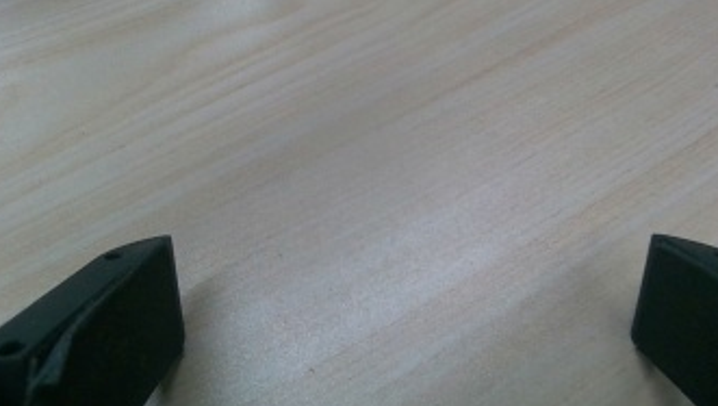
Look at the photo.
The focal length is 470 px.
What is the depth value of point (703,226)? -> 4.4 in
What is the depth value of point (92,307)? -> 2.5 in
What is the depth value of point (50,31)? -> 5.6 in
What is the depth value of point (265,185)? -> 4.6 in
What is the depth value of point (194,313)? -> 4.0 in
What is the depth value of point (523,148)? -> 4.8 in
depth of point (656,85) -> 5.2 in
dist point (703,226) to point (92,307)? -> 5.0 in
